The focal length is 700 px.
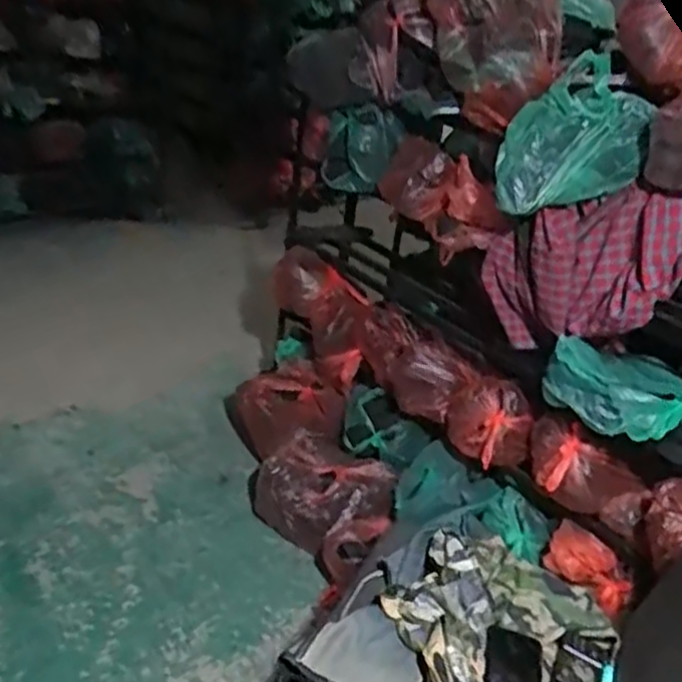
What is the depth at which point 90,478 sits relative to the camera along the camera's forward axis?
1.92 meters

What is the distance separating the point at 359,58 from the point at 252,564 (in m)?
1.17

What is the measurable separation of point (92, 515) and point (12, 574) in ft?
0.73

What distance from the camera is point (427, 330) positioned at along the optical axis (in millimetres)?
1743

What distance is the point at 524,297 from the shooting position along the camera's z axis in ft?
4.67

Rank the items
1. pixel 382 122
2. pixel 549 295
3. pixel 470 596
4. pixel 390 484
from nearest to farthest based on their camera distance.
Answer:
pixel 470 596
pixel 549 295
pixel 382 122
pixel 390 484

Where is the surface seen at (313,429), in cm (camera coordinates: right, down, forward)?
(-7.6, 24.5, 194.2)

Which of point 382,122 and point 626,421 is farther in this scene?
point 382,122

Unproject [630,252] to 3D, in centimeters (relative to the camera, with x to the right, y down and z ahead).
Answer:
(49.4, -15.2, 120.1)

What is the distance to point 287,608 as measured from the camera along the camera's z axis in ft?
4.95

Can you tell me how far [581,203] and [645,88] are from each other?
20.9cm

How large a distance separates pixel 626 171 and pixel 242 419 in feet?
3.74

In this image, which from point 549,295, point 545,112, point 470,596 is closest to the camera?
point 470,596

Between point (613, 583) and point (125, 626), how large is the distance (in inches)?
39.38

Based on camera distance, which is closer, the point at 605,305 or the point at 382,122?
the point at 605,305

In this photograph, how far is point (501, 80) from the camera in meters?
1.31

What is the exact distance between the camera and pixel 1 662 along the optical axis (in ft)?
4.45

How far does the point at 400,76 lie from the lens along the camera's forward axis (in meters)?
1.48

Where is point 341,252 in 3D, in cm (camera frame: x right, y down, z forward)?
(0.2, -27.1, 214.6)

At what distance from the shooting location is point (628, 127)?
3.864 ft

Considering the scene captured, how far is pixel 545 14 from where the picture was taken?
1259mm

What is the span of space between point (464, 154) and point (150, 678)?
1237mm

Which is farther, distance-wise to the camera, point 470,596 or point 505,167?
point 505,167
